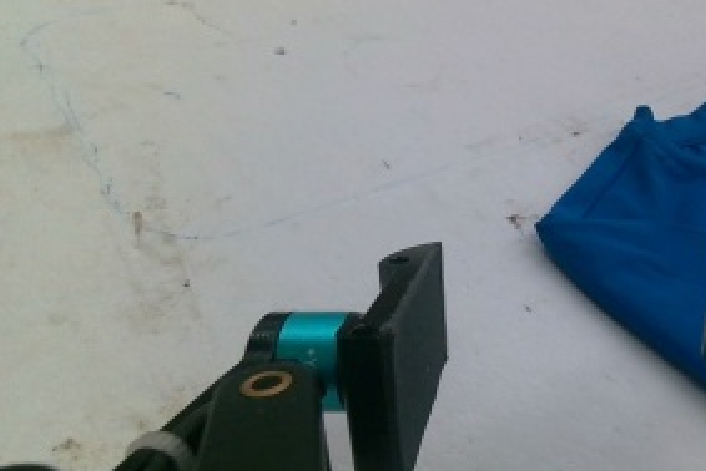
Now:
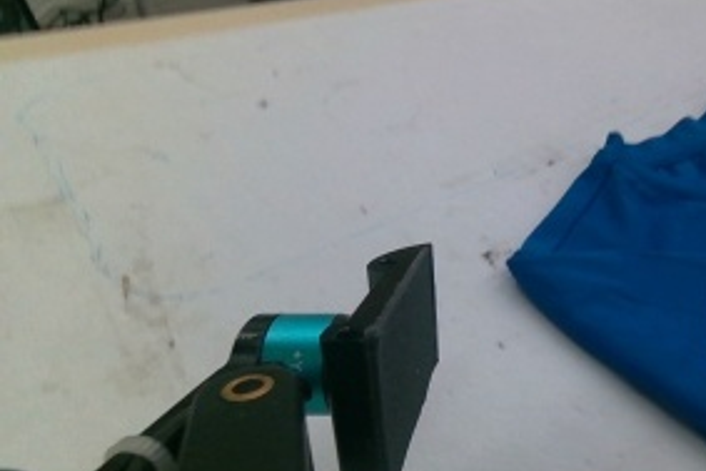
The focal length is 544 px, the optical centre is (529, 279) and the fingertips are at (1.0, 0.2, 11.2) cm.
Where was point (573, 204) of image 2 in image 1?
[601, 174]
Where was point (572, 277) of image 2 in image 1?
[601, 245]
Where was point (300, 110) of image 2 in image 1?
[320, 61]
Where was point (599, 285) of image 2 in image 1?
[630, 254]
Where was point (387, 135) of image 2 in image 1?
[410, 93]
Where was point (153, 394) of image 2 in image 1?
[167, 333]
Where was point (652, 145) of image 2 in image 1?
[677, 124]
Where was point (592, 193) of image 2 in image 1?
[620, 164]
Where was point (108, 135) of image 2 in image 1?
[117, 69]
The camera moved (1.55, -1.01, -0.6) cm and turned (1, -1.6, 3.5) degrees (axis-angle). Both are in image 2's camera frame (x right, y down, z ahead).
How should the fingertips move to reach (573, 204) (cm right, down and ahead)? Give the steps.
In image 1: (601, 174)
Lens distortion: small
With the camera's turn undone = (601, 174) rotated by (-1, 1.6, -3.5) degrees = (610, 179)
Disparity in x = 610 - 573 = 37 px
Pixels from centre = 610 - 529 = 81 px
Depth = (focal length * move right - pixels from centre * move ahead) / disparity = (544 * 1.55 - 81 * (-0.6)) / 37 = (843.2 - (-48.6)) / 37 = 891.8 / 37 = 24.1 cm
Right of the camera = (x - centre x) * depth / focal length = (573 - 529) * 24.1 / 544 = 1.9 cm
Down from the camera = (y - centre y) * depth / focal length = (204 - 279) * 24.1 / 544 = -3.3 cm
Offset = (right, down, depth) - fingertips = (1.9, -3.3, 24.1) - (1.0, 0.2, 11.2) = (0.9, -3.5, 12.9) cm
Would closing now pinch that exact spot? no
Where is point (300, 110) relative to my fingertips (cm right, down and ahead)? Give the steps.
In image 1: (320, 61)
Lens distortion: small
With the camera's turn undone = (320, 61) rotated by (-1, 1.6, -3.5) degrees = (326, 87)
Disparity in x = 326 - 300 = 26 px
Pixels from centre = 326 - 529 = -203 px
Depth = (focal length * move right - pixels from centre * move ahead) / disparity = (544 * 1.55 - (-203) * (-0.6)) / 26 = (843.2 - 121.8) / 26 = 721.4 / 26 = 27.7 cm
Right of the camera = (x - centre x) * depth / focal length = (300 - 529) * 27.7 / 544 = -11.7 cm
Down from the camera = (y - centre y) * depth / focal length = (110 - 279) * 27.7 / 544 = -8.6 cm
Offset = (right, down, depth) - fingertips = (-11.7, -8.6, 27.7) - (1.0, 0.2, 11.2) = (-12.7, -8.8, 16.5) cm
Would closing now pinch that exact spot? no
